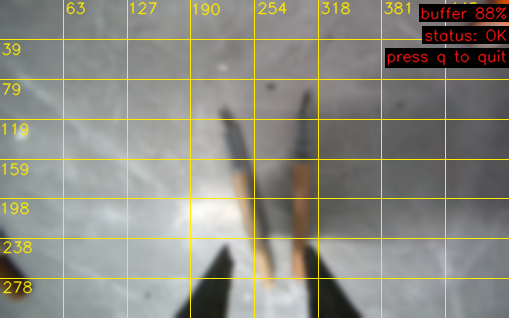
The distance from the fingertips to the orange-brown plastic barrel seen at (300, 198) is 1.6 inches.
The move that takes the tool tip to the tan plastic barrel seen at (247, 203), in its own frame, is 0.5 inches to the left, 0.1 inches up and 1.4 inches forward.
